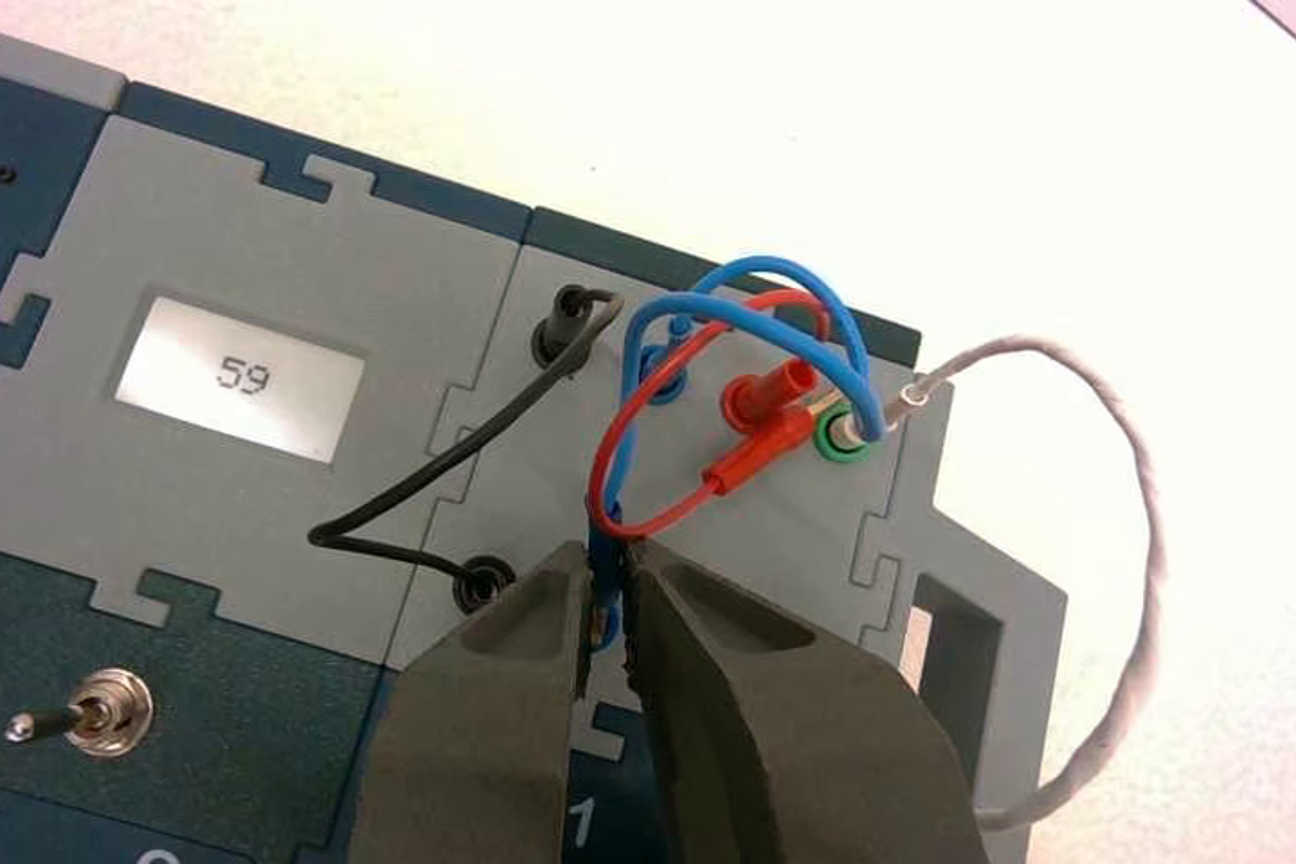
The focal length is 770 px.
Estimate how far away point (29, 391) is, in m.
0.165
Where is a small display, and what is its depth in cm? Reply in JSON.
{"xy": [220, 373], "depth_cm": 17.1}
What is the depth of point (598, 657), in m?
0.167
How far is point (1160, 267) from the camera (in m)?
0.291
